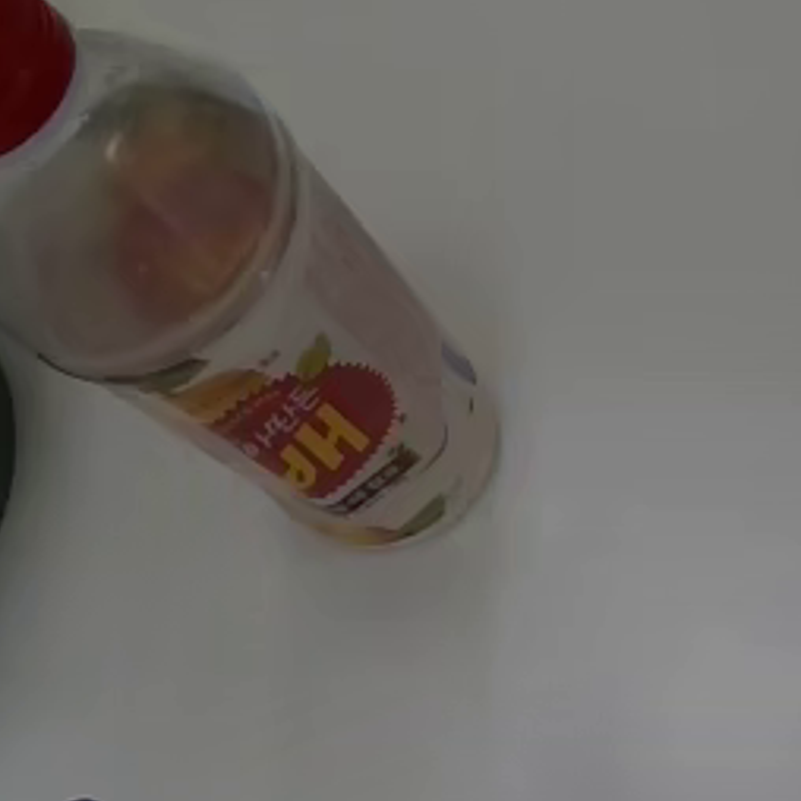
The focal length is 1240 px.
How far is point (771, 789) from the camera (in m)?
0.324
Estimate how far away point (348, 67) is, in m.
0.418
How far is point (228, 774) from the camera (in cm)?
35.7
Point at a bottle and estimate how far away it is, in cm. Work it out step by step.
Pixel: (175, 238)
Edge pixels: (70, 372), (244, 87)
Size in pixels = √((244 - 70)² + (372 - 87)²) = 334 px
Physical size ≈ 6.4 cm
Distance from the camera = focal length × physical size / size in pixels = 1240 × 6.4 / 334 = 23.8 cm
